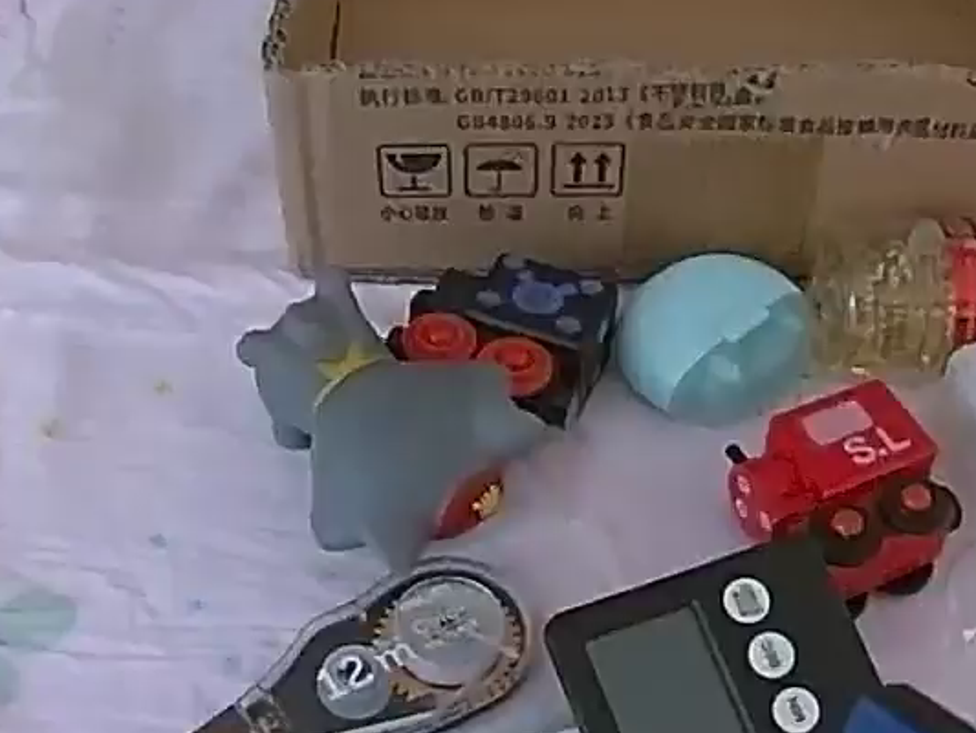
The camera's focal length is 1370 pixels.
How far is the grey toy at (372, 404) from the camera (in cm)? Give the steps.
Physical size ≈ 7.1 cm
Edge pixels: (296, 303), (465, 527)
Size in pixels = √((465 − 296)² + (527 − 303)²) = 281 px
Depth = focal length × physical size / size in pixels = 1370 × 7.1 / 281 = 34.6 cm
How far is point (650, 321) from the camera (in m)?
0.37
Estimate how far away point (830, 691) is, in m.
0.29
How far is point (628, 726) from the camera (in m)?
0.28
